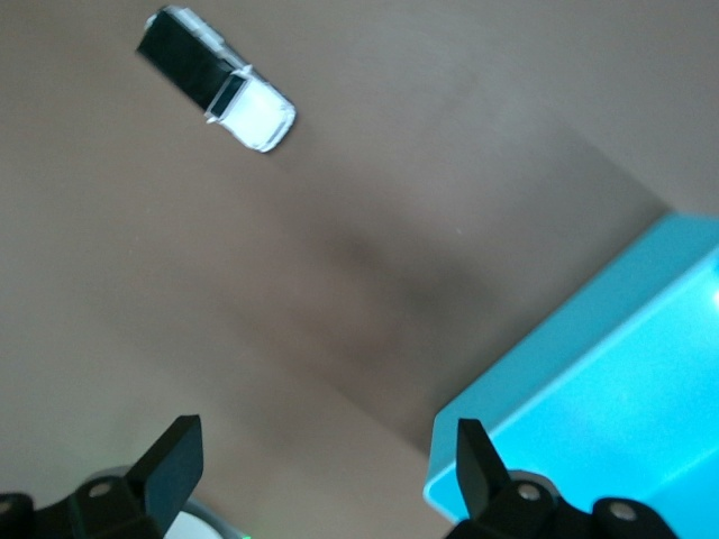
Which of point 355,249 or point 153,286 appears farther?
point 153,286

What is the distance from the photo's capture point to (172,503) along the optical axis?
0.417 ft

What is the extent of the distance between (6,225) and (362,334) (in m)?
0.39

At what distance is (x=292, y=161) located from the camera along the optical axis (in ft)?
1.30

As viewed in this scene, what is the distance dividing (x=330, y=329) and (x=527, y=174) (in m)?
0.23

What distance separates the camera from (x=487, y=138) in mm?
369

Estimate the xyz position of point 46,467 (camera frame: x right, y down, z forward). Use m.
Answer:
(-0.398, 0.248, 0.542)

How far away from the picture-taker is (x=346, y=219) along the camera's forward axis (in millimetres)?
404

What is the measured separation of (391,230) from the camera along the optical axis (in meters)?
0.40

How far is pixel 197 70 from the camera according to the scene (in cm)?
34.0

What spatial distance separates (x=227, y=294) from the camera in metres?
0.44

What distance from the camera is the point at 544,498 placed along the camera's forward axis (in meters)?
0.10

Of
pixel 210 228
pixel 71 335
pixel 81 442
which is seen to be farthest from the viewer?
pixel 81 442

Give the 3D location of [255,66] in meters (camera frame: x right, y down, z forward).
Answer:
(-0.093, -0.178, 0.377)

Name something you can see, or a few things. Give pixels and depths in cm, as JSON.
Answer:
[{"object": "bin", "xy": [594, 383], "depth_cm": 42.1}, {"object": "toy", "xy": [218, 81], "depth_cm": 34.2}]

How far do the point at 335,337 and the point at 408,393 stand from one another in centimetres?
9.6

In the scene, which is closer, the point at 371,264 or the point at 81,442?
the point at 371,264

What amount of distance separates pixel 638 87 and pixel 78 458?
27.99 inches
